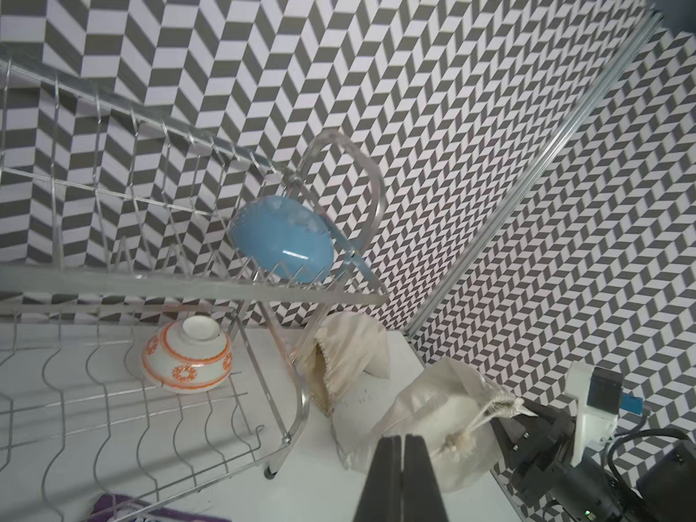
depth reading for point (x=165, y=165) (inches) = 16.6
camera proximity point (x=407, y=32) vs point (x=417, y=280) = point (x=407, y=32)
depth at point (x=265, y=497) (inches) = 16.2
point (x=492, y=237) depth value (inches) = 31.5
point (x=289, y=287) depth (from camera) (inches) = 8.8
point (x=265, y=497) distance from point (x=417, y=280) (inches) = 23.4
